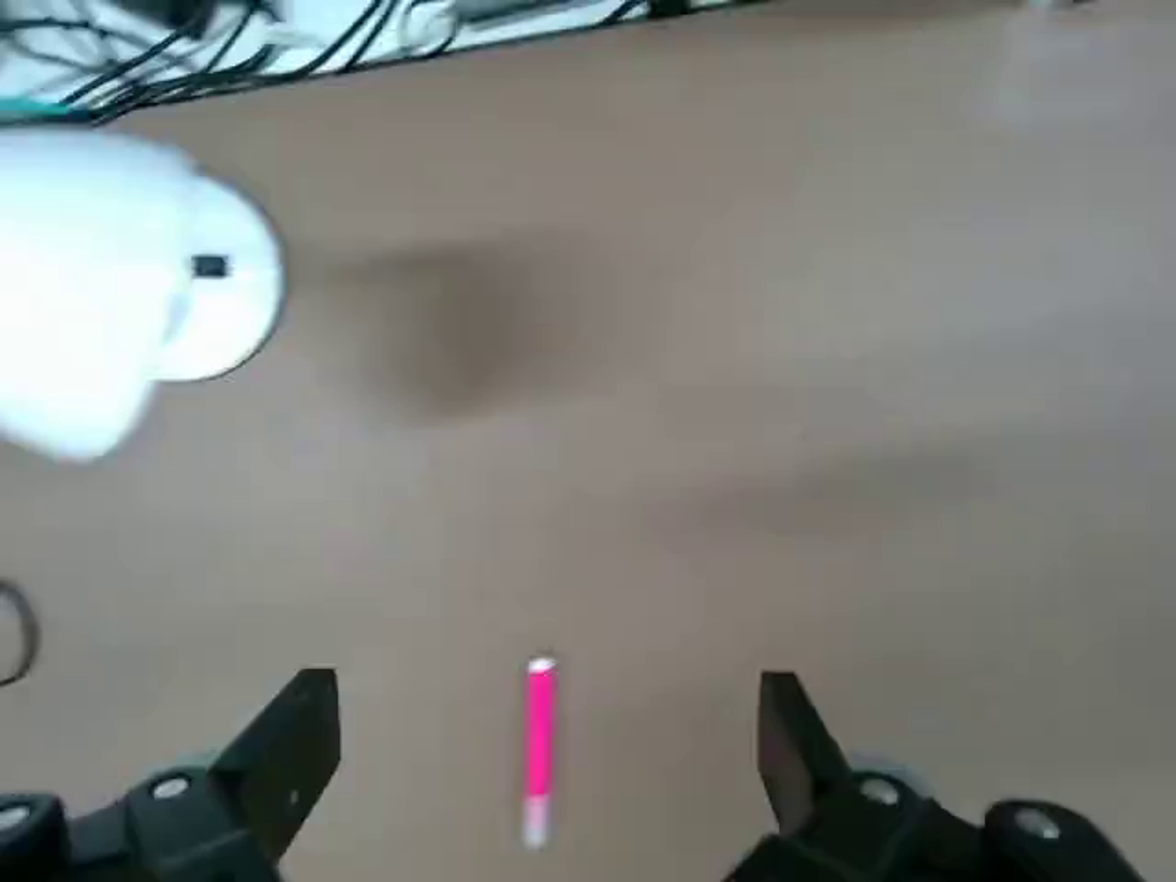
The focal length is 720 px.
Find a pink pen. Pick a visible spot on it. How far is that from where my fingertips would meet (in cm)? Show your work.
Where the fingertips would meet: at (553, 682), depth ≈ 15.6 cm
Pink pen: at (539, 745), depth ≈ 49.9 cm
Ahead = object depth - fingertip depth = 49.9 - 15.6 = 34.3 cm
Right of the fingertips ≈ -2.8 cm
Down from the fingertips ≈ 15.6 cm
Distance = sqrt(ahead^2 + right^2 + down^2) = sqrt(34.3^2 + (-2.8)^2 + 15.6^2) = 37.8 cm
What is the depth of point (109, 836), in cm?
9.4
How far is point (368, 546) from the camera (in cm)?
50.0
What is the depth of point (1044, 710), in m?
0.508
